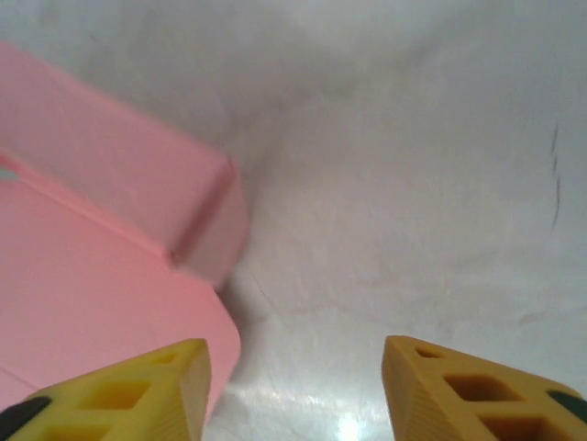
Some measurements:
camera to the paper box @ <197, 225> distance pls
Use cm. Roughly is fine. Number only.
13
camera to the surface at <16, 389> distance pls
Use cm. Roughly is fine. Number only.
21
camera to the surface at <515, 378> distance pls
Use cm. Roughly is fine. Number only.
7
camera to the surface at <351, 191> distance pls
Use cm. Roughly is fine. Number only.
20
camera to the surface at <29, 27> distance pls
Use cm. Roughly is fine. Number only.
31
